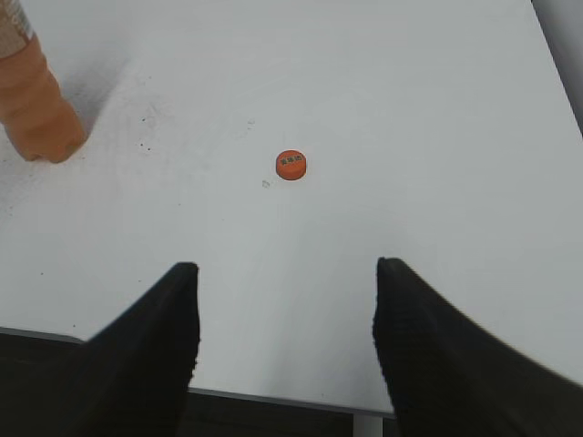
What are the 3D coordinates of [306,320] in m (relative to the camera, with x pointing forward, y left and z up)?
(0.347, -0.010, -0.092)

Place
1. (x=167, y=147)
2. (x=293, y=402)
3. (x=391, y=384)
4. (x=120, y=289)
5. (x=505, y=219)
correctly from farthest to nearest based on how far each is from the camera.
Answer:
(x=167, y=147) > (x=505, y=219) > (x=120, y=289) > (x=293, y=402) > (x=391, y=384)

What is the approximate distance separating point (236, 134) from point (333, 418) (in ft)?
0.91

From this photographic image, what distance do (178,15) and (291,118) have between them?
0.23m

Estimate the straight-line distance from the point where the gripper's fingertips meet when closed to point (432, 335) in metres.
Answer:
0.05

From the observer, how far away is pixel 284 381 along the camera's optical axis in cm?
32.1

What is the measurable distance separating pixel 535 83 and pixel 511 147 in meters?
0.12

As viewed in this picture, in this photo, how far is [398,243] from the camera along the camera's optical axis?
0.39 m

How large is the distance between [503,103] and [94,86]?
452mm

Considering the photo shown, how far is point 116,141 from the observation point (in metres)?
0.45

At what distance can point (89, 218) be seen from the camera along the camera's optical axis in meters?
0.40

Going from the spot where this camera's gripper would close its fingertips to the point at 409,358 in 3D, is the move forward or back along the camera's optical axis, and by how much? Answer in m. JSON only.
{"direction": "back", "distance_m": 0.027}

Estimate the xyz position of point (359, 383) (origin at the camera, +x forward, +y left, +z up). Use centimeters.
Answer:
(32.1, -4.7, -13.0)

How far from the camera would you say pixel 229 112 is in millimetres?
479

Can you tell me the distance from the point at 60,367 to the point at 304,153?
0.39 m

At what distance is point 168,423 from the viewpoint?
9.3 cm

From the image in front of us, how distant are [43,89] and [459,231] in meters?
0.38

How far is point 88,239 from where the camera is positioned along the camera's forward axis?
15.06 inches

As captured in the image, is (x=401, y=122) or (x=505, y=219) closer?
(x=505, y=219)

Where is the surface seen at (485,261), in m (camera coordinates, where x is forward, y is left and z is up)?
(0.381, -0.163, -0.051)

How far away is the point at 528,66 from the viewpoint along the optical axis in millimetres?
536

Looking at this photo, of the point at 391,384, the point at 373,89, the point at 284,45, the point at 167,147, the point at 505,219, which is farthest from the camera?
the point at 284,45

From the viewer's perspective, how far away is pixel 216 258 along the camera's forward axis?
376 mm

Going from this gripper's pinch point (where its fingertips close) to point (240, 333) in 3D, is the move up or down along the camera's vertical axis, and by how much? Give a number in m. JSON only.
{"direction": "down", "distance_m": 0.075}

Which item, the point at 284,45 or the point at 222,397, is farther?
the point at 284,45

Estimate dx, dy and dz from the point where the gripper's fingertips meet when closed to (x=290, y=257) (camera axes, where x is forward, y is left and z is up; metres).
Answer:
(0.257, 0.002, -0.022)

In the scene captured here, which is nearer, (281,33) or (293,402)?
(293,402)
